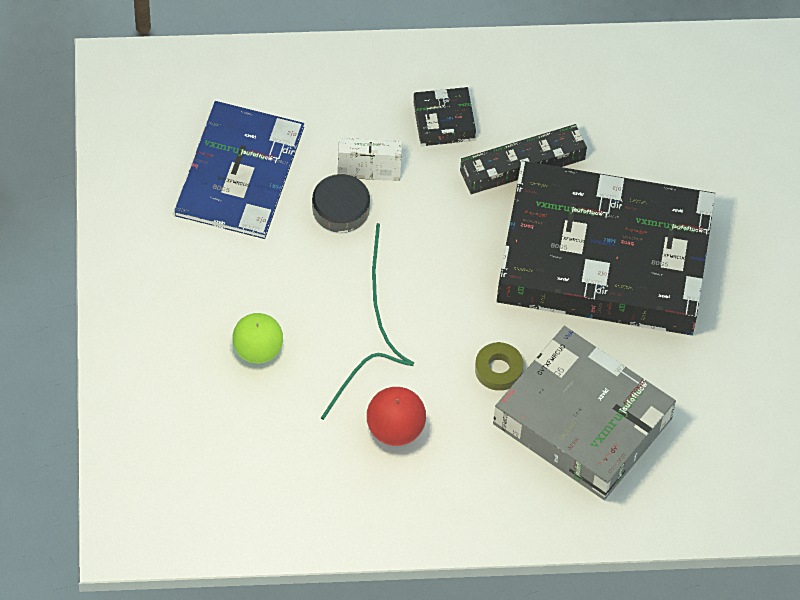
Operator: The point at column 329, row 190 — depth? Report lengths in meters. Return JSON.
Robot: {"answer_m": 4.69}
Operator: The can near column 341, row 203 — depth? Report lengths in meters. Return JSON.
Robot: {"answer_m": 4.68}
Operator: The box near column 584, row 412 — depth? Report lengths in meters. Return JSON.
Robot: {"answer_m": 4.49}
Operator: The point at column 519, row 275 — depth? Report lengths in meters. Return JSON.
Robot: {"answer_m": 4.60}
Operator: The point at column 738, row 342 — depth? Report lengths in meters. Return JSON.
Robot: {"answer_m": 4.62}
